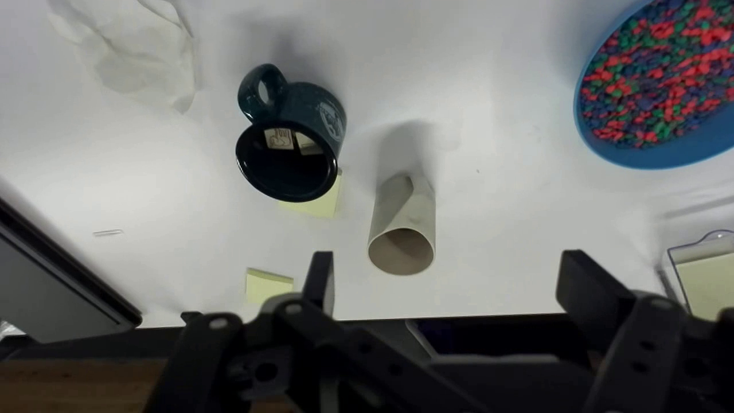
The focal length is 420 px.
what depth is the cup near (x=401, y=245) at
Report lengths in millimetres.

That's 529 mm.

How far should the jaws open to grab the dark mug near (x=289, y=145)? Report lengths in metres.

Somewhere near 0.091 m.

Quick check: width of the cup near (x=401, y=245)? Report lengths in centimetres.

Maybe 7.2 cm.

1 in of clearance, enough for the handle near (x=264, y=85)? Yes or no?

no

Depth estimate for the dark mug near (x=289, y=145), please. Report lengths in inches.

About 18.2 in from the camera.

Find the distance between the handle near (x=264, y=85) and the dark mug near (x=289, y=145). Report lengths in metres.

Around 0.075 m, point to point.

